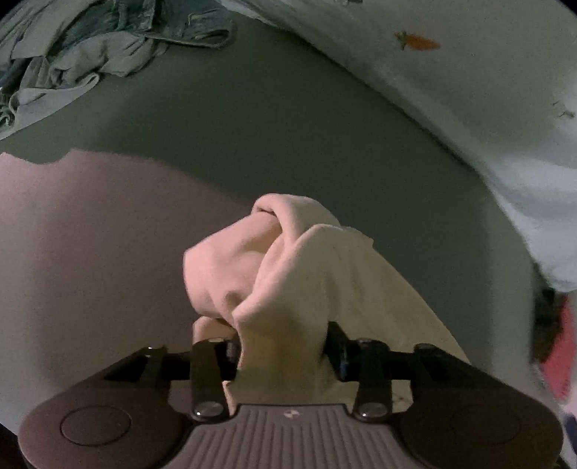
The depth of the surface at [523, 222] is 490 millimetres.
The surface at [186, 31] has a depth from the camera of 322 millimetres.
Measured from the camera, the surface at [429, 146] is 450 millimetres away.
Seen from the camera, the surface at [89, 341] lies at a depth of 163 millimetres.
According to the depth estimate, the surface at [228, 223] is 246 millimetres from the camera.
